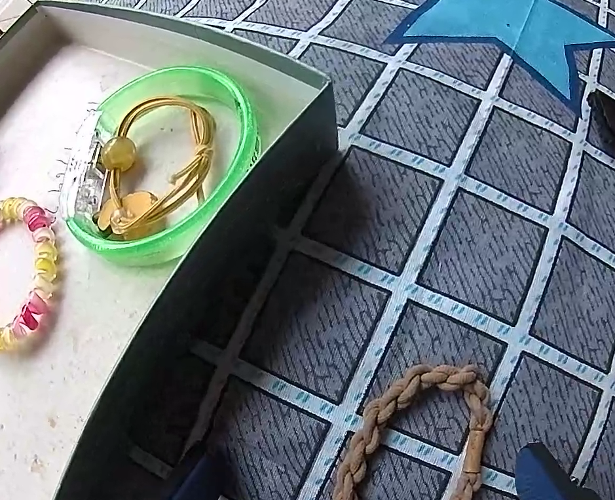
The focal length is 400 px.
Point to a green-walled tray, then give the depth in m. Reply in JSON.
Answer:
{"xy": [247, 253], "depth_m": 0.125}

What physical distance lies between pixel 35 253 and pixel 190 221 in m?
0.074

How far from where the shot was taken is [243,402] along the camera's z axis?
0.379 feet

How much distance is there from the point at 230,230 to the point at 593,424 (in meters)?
0.127

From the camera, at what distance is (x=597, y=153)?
130mm

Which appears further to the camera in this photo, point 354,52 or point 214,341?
point 354,52

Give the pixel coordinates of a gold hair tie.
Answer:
[162, 156]

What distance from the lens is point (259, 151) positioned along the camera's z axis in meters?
0.130

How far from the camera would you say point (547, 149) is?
13.2 cm

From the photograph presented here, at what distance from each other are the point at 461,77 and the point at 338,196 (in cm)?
7.5

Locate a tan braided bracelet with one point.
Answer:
(410,464)

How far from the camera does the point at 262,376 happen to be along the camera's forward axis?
0.118 metres

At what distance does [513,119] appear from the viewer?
5.44 inches

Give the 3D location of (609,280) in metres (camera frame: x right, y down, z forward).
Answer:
(0.105, 0.006, 0.114)

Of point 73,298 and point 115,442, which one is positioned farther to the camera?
point 73,298

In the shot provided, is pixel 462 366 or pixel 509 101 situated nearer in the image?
pixel 462 366

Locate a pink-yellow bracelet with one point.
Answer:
(4, 274)

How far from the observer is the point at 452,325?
115mm

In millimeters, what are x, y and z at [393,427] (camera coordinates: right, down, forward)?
(25, 52, 108)

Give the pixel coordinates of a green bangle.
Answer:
[232,104]

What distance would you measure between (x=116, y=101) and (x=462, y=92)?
0.134 m

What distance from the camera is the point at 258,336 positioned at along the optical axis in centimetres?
12.2
